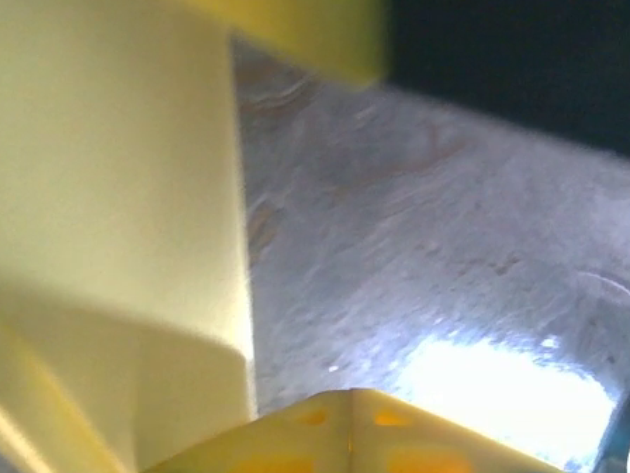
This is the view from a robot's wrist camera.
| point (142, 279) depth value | 7.2 cm |
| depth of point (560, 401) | 20.3 cm |
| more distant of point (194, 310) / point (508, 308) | Point (508, 308) |
